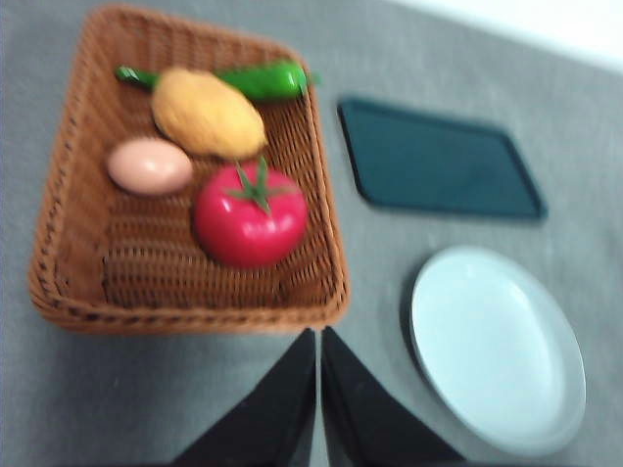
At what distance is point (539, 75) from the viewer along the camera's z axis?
77.4 cm

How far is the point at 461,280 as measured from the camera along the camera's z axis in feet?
1.466

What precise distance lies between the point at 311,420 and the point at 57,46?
441mm

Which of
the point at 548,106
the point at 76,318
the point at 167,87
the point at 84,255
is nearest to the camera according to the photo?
the point at 76,318

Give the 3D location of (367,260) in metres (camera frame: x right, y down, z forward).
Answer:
(0.053, 0.026, 0.420)

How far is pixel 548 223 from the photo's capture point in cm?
55.8

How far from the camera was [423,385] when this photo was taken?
374 millimetres

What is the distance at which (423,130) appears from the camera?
56.0 cm

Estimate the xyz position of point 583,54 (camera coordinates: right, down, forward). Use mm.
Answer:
(555, -367, 903)

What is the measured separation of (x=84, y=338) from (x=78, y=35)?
0.300 meters

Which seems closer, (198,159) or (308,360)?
(308,360)

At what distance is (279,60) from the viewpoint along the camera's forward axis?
0.436 meters

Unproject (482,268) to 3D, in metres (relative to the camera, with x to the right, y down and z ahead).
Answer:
(0.178, 0.037, 0.460)

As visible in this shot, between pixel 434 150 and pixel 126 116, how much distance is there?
0.349 meters

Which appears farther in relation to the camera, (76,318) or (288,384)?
(76,318)

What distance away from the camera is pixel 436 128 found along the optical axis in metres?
0.572

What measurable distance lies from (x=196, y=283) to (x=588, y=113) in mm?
757

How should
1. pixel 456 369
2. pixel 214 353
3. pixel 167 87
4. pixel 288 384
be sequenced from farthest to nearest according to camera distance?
pixel 456 369
pixel 167 87
pixel 214 353
pixel 288 384

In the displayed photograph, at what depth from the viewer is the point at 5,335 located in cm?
28.3

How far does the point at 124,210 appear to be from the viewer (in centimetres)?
34.4

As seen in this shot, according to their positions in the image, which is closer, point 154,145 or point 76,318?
point 76,318

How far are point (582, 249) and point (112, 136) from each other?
1.792 ft

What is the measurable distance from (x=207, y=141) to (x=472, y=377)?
0.305m
